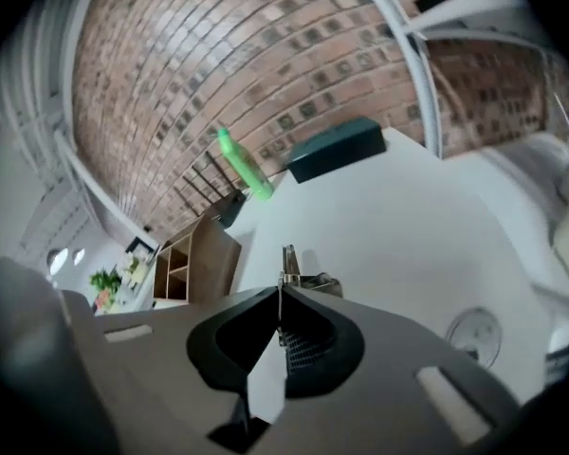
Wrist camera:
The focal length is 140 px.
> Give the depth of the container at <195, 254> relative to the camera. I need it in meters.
0.217m, roughly.
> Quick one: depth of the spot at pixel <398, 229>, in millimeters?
Estimated at 156mm.
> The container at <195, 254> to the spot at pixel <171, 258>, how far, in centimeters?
They're about 9.2cm apart.
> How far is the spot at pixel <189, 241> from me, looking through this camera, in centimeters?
23.9cm from the camera.
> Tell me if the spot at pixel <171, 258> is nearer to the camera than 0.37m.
Yes
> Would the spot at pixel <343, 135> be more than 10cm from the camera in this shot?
Yes
